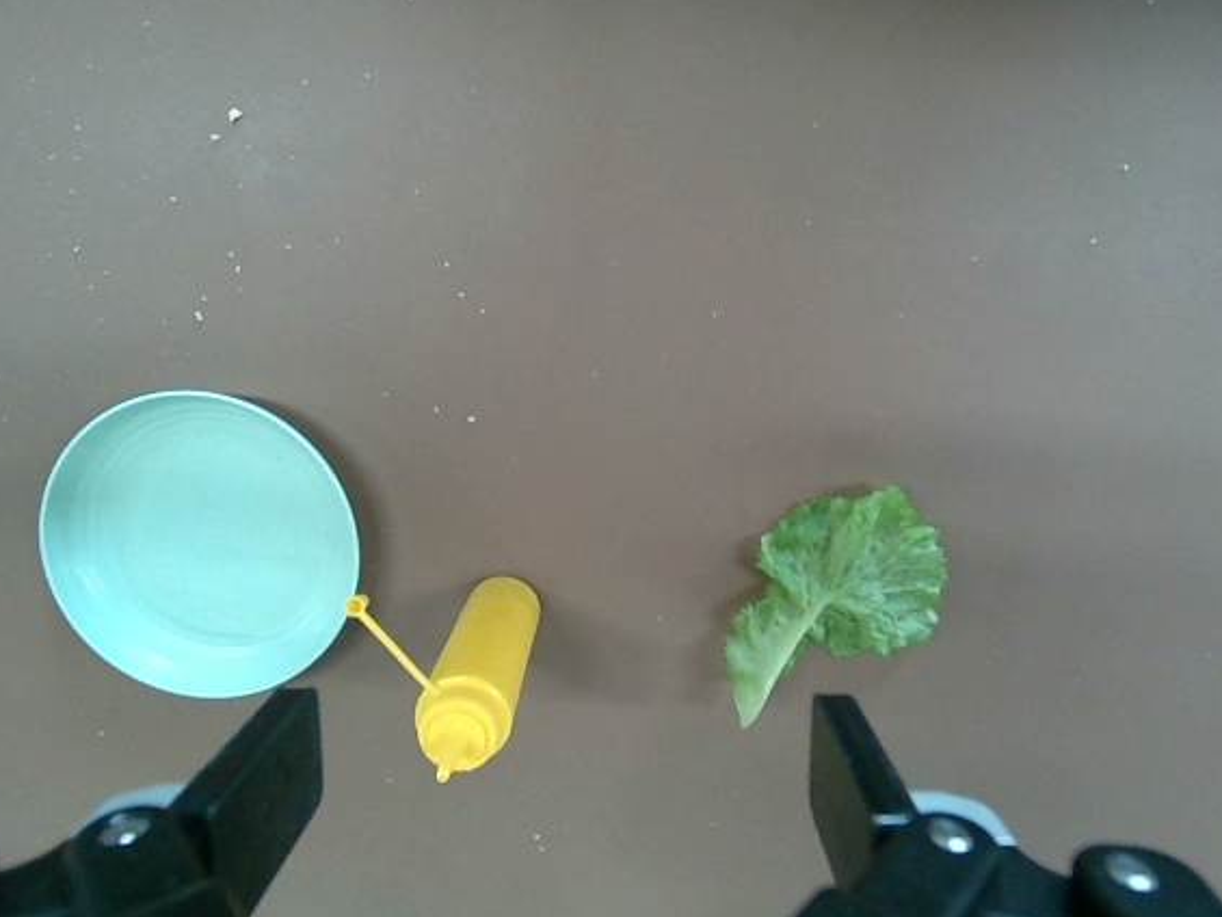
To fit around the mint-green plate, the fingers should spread 194 mm.
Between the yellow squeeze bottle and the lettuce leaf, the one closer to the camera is the yellow squeeze bottle.
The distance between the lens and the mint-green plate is 530 mm.
